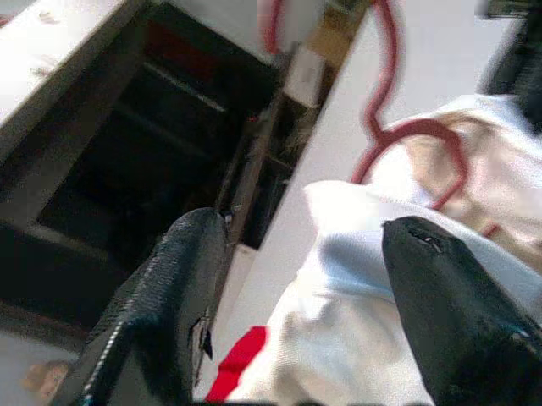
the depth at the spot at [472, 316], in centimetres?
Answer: 6.2 centimetres.
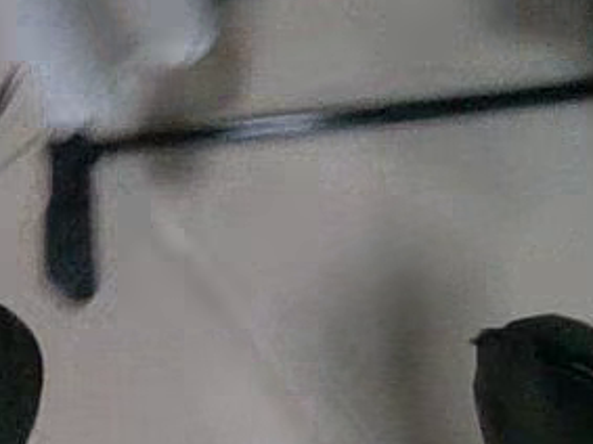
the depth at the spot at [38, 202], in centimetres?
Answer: 69.4 centimetres.
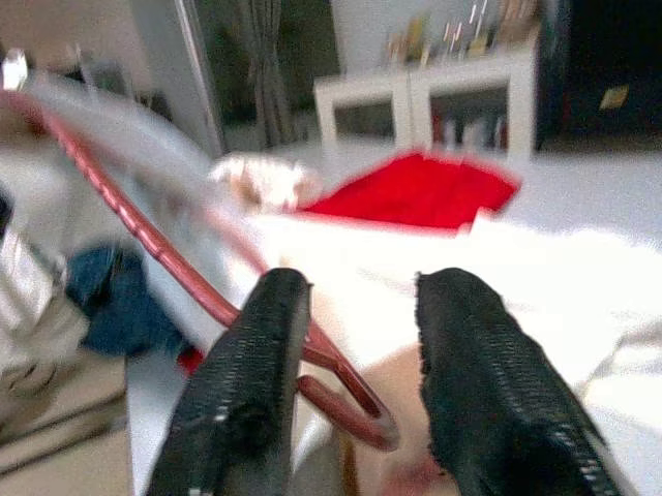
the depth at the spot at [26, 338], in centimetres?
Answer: 105.6 centimetres.
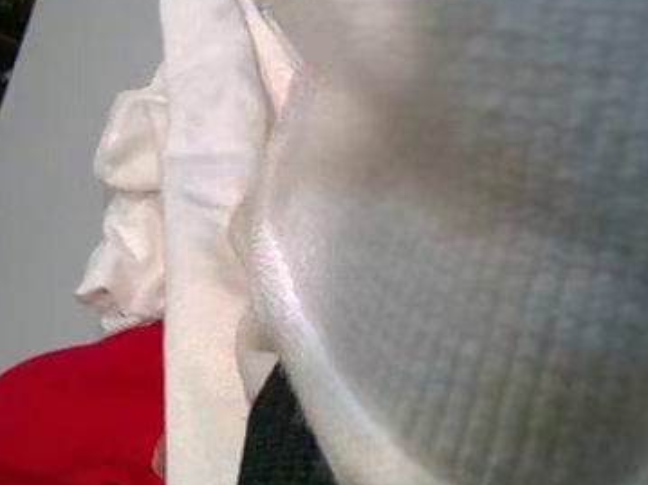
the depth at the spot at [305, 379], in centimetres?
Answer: 6.1 centimetres.
